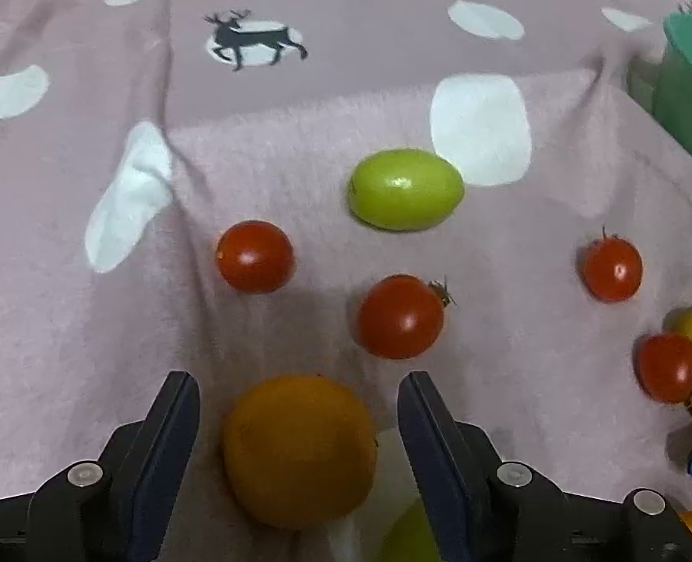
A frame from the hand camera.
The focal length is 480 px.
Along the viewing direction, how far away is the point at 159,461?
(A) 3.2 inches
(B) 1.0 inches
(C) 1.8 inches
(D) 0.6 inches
(A) 3.2 inches
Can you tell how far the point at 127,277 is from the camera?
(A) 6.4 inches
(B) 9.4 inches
(A) 6.4 inches
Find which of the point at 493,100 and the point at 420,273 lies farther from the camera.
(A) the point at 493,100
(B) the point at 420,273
(A) the point at 493,100
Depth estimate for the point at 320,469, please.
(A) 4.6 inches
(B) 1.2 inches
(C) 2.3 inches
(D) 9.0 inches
(A) 4.6 inches
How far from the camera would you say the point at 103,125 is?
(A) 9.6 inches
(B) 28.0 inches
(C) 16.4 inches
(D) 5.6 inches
(A) 9.6 inches
